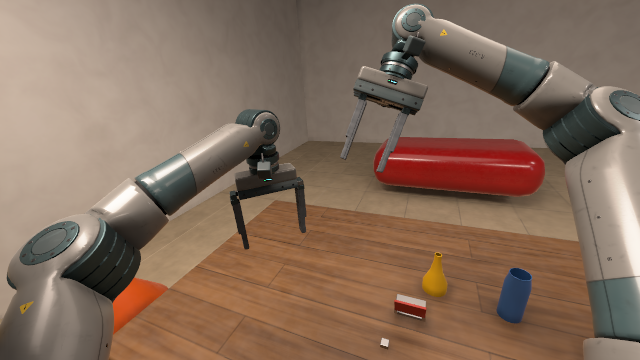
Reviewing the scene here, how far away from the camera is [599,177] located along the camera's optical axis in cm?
33.1

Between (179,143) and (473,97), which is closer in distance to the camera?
(179,143)

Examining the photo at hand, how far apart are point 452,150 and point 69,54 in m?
3.989

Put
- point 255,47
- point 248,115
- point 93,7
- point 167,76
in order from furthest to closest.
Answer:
point 255,47 > point 167,76 > point 93,7 > point 248,115

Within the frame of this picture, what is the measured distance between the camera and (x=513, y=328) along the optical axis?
0.790 m

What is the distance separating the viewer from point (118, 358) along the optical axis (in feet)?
2.591

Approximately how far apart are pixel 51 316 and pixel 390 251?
1106 mm

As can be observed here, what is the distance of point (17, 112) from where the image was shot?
6.663ft

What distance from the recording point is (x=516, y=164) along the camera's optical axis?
2743 mm

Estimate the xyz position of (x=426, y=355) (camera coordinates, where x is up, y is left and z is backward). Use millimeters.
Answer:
(-506, -307, -734)

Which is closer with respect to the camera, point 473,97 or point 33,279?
point 33,279

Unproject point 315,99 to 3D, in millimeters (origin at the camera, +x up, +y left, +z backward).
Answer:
(2037, 114, -6446)

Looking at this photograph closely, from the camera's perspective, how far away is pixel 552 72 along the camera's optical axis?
0.392 m

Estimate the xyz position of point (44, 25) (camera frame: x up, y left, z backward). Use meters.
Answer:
(1.290, 2.301, -2.127)

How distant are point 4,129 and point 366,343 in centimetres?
299.0

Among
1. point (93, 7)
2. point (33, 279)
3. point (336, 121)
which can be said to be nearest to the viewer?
point (33, 279)

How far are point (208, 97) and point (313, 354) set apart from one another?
3.812 m

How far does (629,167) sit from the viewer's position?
1.037 ft

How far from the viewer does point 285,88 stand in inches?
222.95

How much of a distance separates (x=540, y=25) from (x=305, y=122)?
4917 mm

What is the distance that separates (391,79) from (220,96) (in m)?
4.023

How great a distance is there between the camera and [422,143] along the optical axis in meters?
3.369
